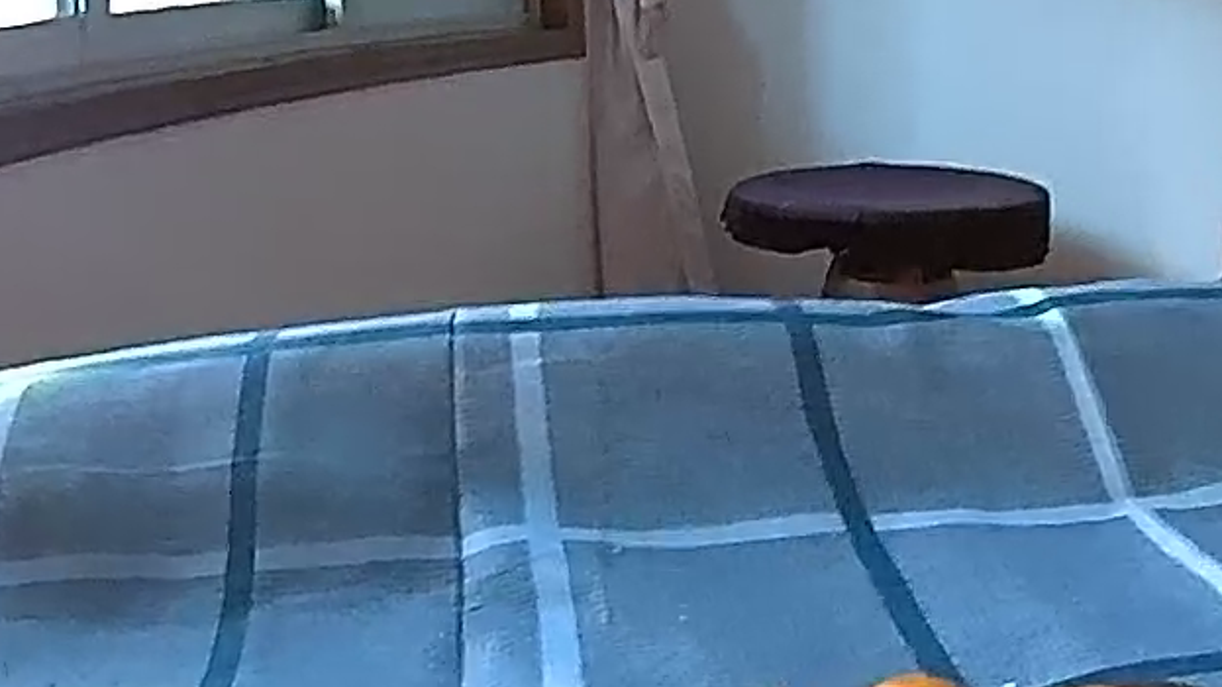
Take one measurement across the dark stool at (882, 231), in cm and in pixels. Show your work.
Physical size ≈ 59.2 cm
Opposite edges: (726, 231), (1048, 231)
Size in pixels = 1048 − 726 = 322 px
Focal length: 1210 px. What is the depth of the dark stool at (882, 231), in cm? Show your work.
Distance from the camera = focal length × physical size ÷ size in pixels = 1210 × 59.2 ÷ 322 = 222.5 cm
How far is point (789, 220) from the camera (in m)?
2.154
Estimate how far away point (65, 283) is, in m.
1.251
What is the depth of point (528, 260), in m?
2.317
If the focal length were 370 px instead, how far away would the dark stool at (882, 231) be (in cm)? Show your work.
Distance from the camera = focal length × physical size ÷ size in pixels = 370 × 59.2 ÷ 322 = 68.0 cm
